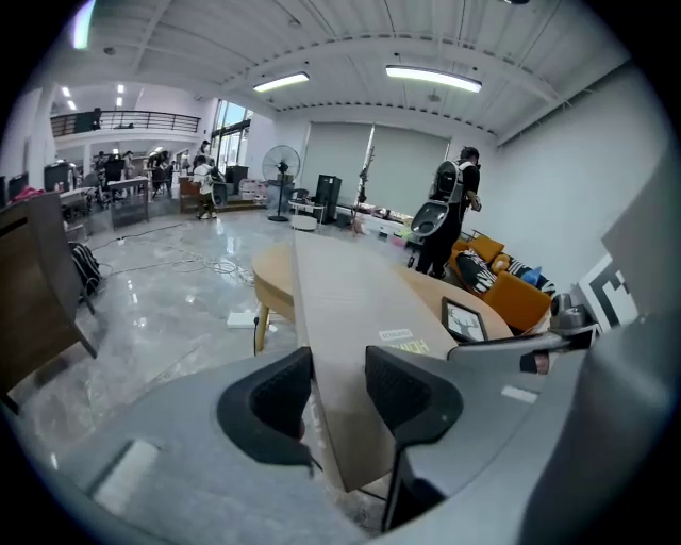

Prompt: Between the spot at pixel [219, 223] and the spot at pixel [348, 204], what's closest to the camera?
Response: The spot at pixel [219, 223].

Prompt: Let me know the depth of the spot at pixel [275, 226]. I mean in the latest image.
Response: ~8.4 feet.

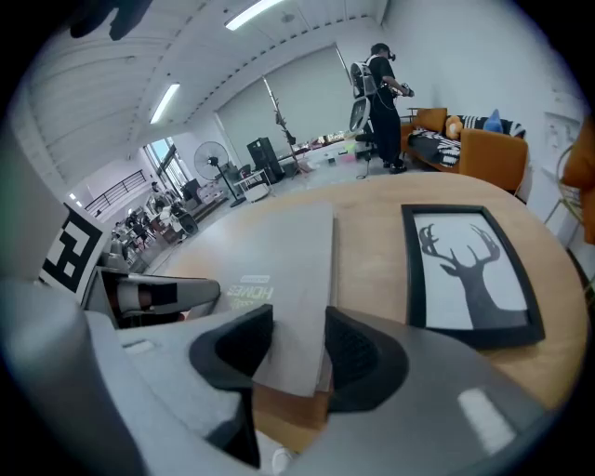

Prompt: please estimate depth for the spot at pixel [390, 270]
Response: ~0.5 feet.

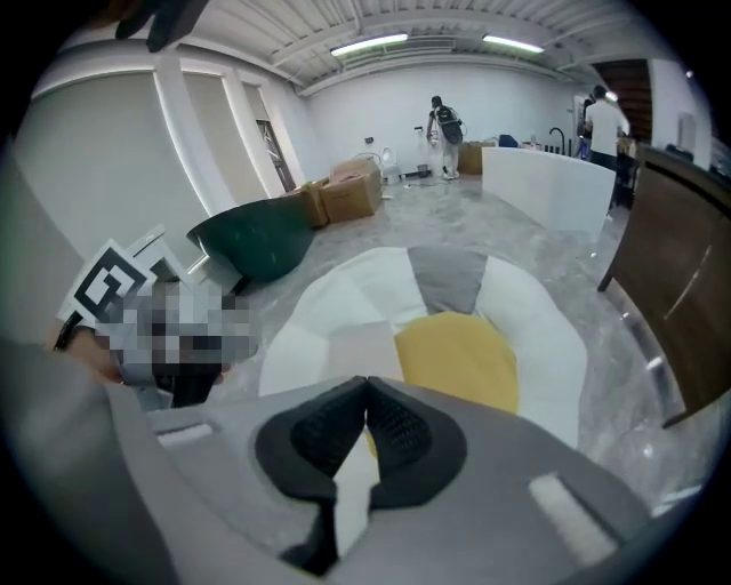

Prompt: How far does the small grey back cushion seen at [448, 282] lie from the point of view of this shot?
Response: ~1.6 feet.

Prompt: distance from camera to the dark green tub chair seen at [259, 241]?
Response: ~3.6 feet.

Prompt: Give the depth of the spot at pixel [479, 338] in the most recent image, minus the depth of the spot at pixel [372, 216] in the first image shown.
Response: -10.4 feet.

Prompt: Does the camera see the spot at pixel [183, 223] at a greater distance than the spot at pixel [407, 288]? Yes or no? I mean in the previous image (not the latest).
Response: Yes.

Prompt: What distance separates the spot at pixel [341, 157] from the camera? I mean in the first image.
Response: ~11.4 feet.

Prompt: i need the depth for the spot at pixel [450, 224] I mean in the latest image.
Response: ~4.3 feet.

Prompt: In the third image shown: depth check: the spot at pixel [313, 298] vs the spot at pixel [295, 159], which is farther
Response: The spot at pixel [295, 159].

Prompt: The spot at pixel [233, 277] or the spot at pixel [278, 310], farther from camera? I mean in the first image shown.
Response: The spot at pixel [233, 277].

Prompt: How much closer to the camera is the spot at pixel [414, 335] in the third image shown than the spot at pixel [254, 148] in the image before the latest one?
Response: 7.2 feet.

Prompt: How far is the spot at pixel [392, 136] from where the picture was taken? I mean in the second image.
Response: ~4.1 feet.

